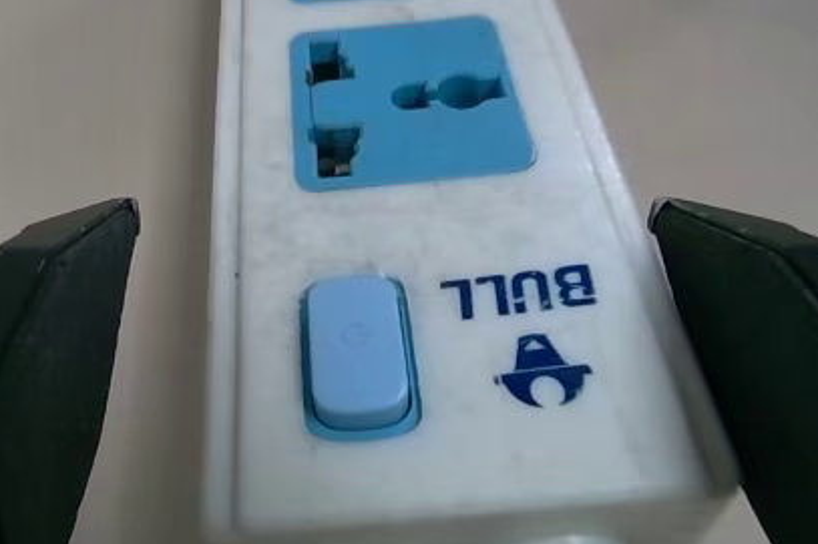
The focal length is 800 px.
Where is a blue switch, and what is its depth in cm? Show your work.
Pixel: (356, 354)
Edge pixels: (348, 275), (366, 439)
Apparent span = sqrt((366 - 348)**2 + (439 - 275)**2) = 165 px
Physical span ~ 1.9 cm
Distance from the camera = focal length * physical span / apparent span = 800 * 1.9 / 165 = 9.2 cm
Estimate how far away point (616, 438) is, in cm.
8.2
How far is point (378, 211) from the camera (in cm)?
10.4
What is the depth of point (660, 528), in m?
0.08
